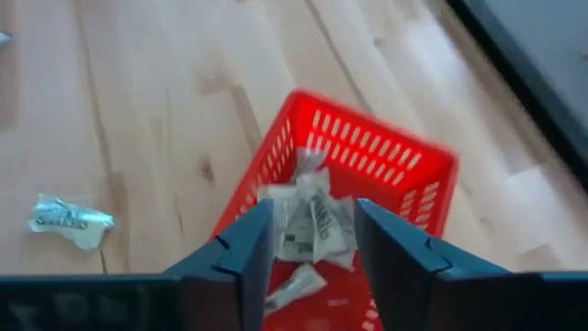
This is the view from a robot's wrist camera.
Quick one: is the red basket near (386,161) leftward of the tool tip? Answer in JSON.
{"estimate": false}
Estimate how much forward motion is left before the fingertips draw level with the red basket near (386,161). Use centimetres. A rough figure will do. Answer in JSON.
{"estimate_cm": 10}
